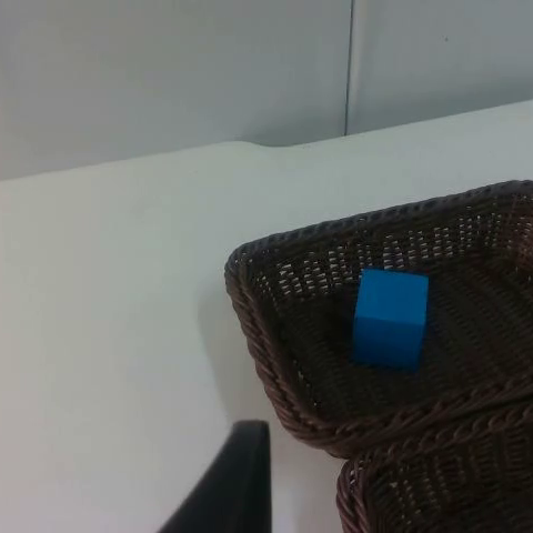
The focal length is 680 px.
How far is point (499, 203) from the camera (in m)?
0.573
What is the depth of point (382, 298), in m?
0.484
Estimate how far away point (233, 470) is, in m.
0.115
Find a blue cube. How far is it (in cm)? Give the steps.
Location: (391, 308)
Edge pixels: (383, 365), (396, 272)
Apparent span = √((396 - 383)² + (365 - 272)²) = 94 px
Real span ≈ 6.9 cm
Distance from the camera = focal length · real span / apparent span = 680 · 6.9 / 94 = 49.9 cm
